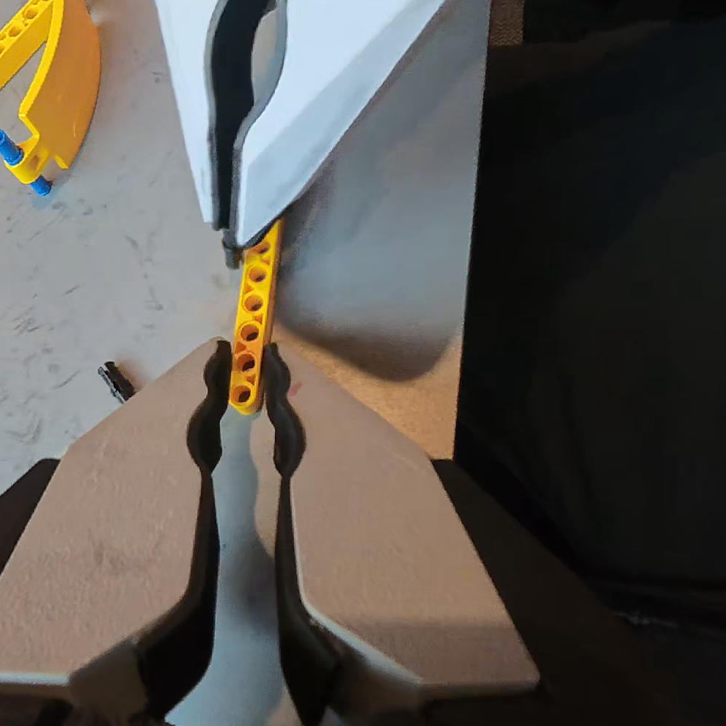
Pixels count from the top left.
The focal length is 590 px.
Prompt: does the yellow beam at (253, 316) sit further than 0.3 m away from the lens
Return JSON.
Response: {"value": false}

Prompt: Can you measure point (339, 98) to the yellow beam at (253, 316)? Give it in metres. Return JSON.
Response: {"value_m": 0.056}

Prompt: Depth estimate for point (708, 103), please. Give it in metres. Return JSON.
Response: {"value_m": 0.274}

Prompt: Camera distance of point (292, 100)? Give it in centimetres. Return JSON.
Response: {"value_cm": 11.0}

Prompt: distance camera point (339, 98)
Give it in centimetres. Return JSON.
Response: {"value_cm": 11.0}

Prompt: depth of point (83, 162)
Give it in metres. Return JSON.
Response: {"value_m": 0.173}

